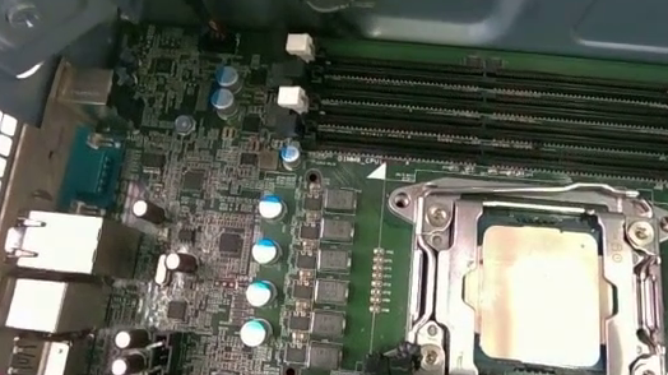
Question: Looking at this photo, what's the depth of the cpu? Use cm.
Answer: about 16.5 centimetres

Question: Looking at this photo, what's the depth of the motherboard? Use cm.
Answer: about 17.8 centimetres

Question: Does a 11 centimetres opening suffice to grasp the cpu across its width?
Answer: yes

